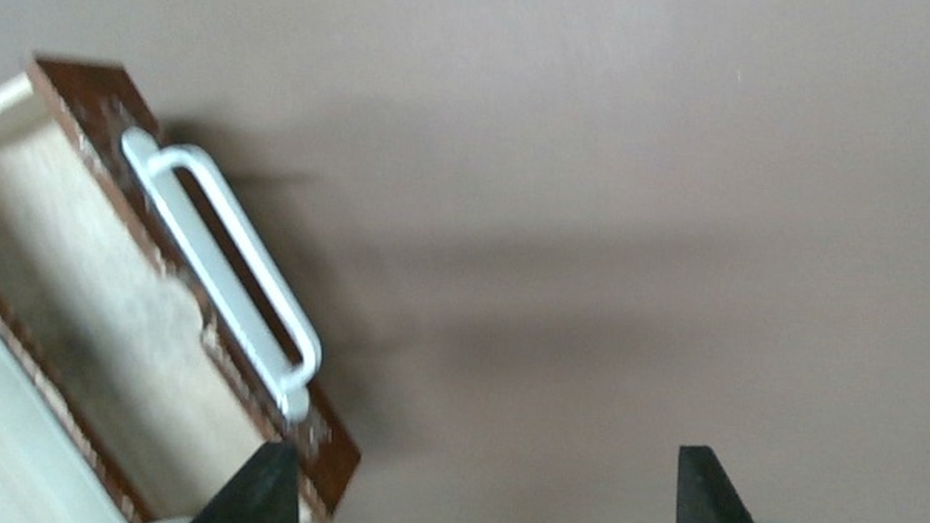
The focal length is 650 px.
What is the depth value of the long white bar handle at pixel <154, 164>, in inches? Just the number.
15.7
